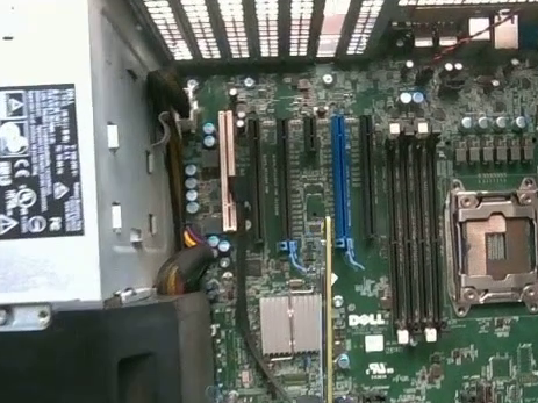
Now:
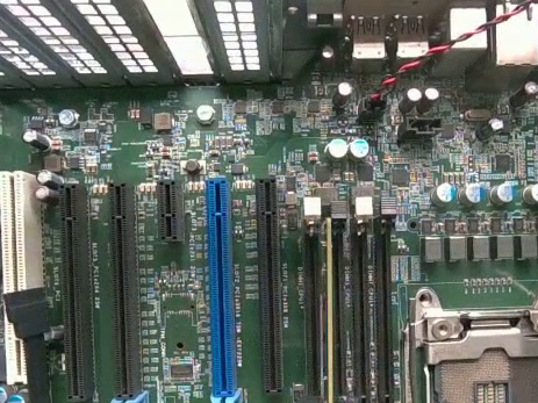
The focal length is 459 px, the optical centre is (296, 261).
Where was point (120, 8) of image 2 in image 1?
[311, 21]
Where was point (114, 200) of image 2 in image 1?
[280, 128]
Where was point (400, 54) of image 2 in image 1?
[441, 43]
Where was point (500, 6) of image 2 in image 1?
[496, 17]
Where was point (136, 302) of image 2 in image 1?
[290, 188]
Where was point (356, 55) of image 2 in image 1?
[416, 44]
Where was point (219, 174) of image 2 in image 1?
[337, 114]
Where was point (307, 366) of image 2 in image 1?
[389, 225]
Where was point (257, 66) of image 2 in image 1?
[362, 52]
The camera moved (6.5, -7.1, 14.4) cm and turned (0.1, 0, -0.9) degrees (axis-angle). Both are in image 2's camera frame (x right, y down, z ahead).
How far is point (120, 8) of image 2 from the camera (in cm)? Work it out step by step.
Match in image 1: (311, 21)
Lens distortion: small
With the camera's turn undone = (311, 21) rotated by (-0.1, 0, 0.9) degrees = (315, 22)
Disparity in x = 315 − 120 = 195 px
Pixels from centre = 315 − 296 = 19 px
Depth = (focal length × move right − pixels from centre × move ahead) ÷ disparity = (459 × 6.5 − 19 × 14.4) ÷ 195 = (2983.5 − 273.6) ÷ 195 = 2709.9 ÷ 195 = 13.9 cm
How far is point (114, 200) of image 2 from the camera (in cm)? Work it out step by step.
Match in image 1: (280, 128)
Lens distortion: small
With the camera's turn undone = (280, 128) rotated by (-0.1, 0, 0.9) degrees = (282, 129)
Disparity in x = 282 − 114 = 168 px
Pixels from centre = 282 − 296 = -14 px
Depth = (focal length × move right − pixels from centre × move ahead) ÷ disparity = (459 × 6.5 − (-14) × 14.4) ÷ 168 = (2983.5 − (-201.6)) ÷ 168 = 3185.1 ÷ 168 = 19.0 cm
